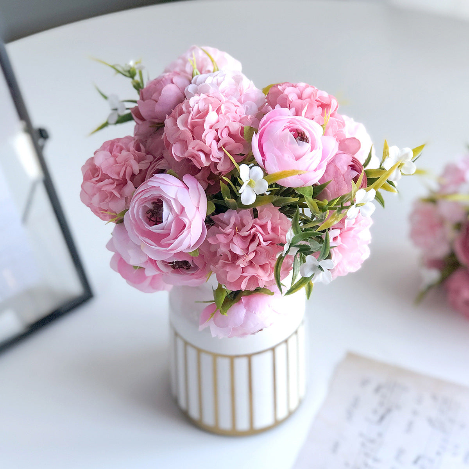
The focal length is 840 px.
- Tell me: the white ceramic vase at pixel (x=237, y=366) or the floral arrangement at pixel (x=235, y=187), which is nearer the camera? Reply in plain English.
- From the camera's viewpoint, the closer of the white ceramic vase at pixel (x=237, y=366) and the floral arrangement at pixel (x=235, y=187) is the floral arrangement.
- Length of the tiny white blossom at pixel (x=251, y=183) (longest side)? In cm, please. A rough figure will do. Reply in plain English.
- The maximum extent of the tiny white blossom at pixel (x=251, y=183) is roughly 2 centimeters.
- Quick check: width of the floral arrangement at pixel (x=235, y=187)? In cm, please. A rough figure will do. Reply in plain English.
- Width-wise, the floral arrangement at pixel (x=235, y=187) comes in at 19 centimeters.
